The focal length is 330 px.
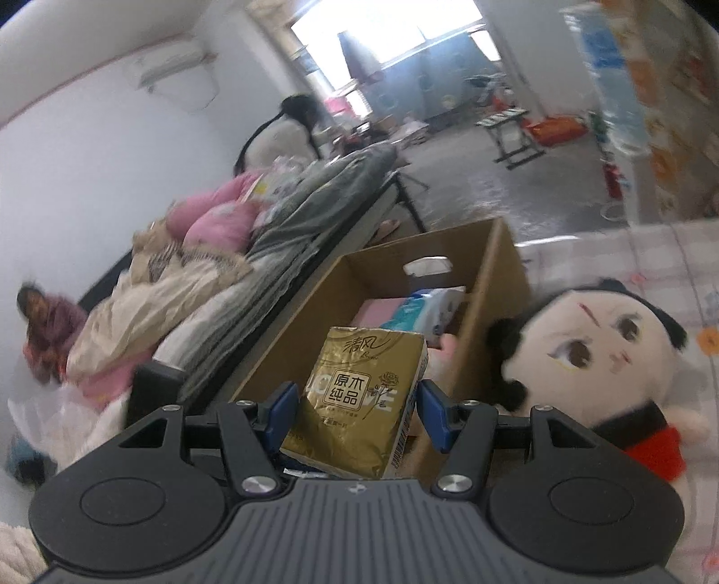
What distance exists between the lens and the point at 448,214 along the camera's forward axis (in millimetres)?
1712

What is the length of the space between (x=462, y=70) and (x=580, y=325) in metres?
3.81

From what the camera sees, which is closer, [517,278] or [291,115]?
[517,278]

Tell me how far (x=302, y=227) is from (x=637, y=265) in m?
0.83

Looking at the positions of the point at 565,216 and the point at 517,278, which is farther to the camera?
the point at 565,216

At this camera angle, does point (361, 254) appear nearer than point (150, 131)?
Yes

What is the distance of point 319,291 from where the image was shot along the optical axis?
1.665 feet

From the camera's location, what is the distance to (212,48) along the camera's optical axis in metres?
2.41

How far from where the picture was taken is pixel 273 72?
8.397 feet

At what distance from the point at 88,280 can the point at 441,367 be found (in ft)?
8.70

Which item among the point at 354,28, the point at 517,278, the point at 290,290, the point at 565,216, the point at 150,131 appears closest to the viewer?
the point at 517,278

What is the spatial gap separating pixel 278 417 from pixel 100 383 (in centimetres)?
91.9

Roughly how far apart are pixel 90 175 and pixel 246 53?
5.948 ft

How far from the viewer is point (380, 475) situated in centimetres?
10.7

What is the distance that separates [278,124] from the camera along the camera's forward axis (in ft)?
4.75

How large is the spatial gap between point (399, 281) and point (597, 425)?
0.40 metres

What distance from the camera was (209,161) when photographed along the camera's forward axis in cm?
267.3

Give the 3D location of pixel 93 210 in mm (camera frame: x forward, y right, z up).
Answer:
(1909, -2050, 759)

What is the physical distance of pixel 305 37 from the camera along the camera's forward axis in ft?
9.96

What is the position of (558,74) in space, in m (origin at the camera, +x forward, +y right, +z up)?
(1.529, 1.336, 1.565)

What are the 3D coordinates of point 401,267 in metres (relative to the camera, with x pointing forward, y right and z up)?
(0.509, 0.066, 0.064)

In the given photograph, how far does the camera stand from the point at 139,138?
7.070 ft

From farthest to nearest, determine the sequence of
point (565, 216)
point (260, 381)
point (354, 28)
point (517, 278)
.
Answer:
point (354, 28) > point (565, 216) > point (260, 381) > point (517, 278)
